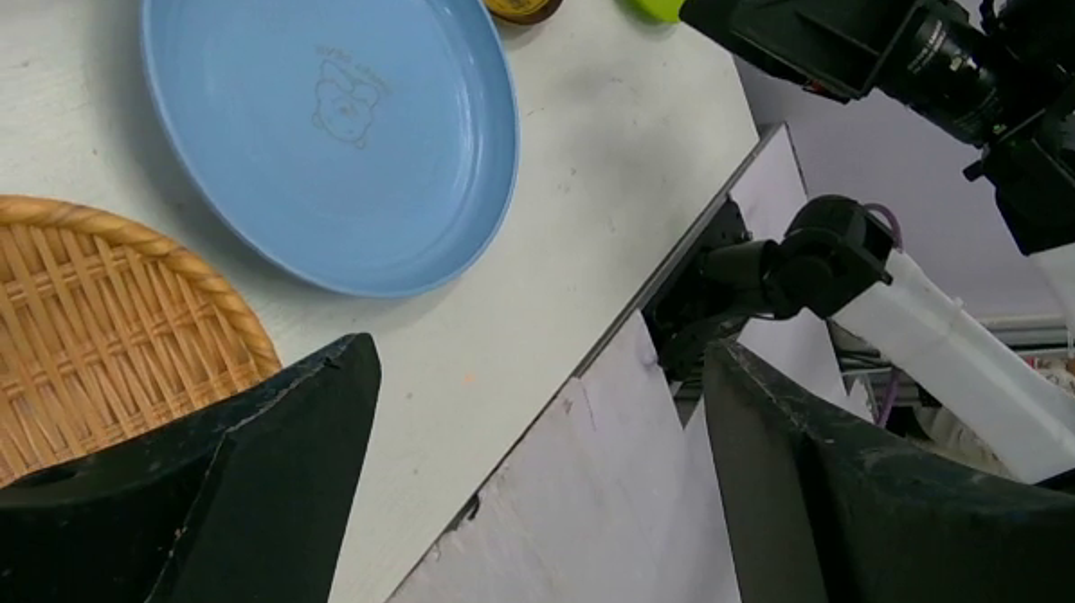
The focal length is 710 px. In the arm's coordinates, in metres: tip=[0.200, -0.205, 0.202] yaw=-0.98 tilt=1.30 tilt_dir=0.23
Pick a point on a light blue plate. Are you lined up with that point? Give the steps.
Light blue plate: pixel (326, 67)
Where the gripper would land if lowered straight down: (172, 386)
Gap right in the picture ≈ 0.056 m
Gap up in the picture ≈ 0.156 m
Picture right, in the arm's axes = (cos(yaw), sin(yaw)) = (cos(-0.98), sin(-0.98)) = (0.557, -0.830)
Picture up, in the arm's axes = (-sin(yaw), cos(yaw)) = (0.830, 0.557)
Move = gap right × picture right + gap up × picture up = 0.056 × (0.557, -0.830) + 0.156 × (0.830, 0.557) = (0.161, 0.040) m
Target = tip + move = (0.200, -0.205) + (0.161, 0.040) = (0.361, -0.165) m
Length of the move = √(0.161² + 0.040²) = 0.166 m
Lined up (within 0.02 m)? 0.166 ≥ 0.02, so no
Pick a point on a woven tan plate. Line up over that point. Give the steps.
Woven tan plate: pixel (126, 333)
Where the gripper would land if lowered straight down: (172, 386)
Gap right in the picture ≈ -0.018 m
Gap up in the picture ≈ 0.017 m
Picture right, in the arm's axes = (cos(yaw), sin(yaw)) = (cos(-0.98), sin(-0.98)) = (0.557, -0.830)
Picture up, in the arm's axes = (-sin(yaw), cos(yaw)) = (0.830, 0.557)
Move = gap right × picture right + gap up × picture up = -0.018 × (0.557, -0.830) + 0.017 × (0.830, 0.557) = (0.004, 0.024) m
Target = tip + move = (0.200, -0.205) + (0.004, 0.024) = (0.204, -0.181) m
Length of the move = √(0.004² + 0.024²) = 0.024 m
Lined up to begin with (within 0.02 m)? 0.024 ≥ 0.02, so no
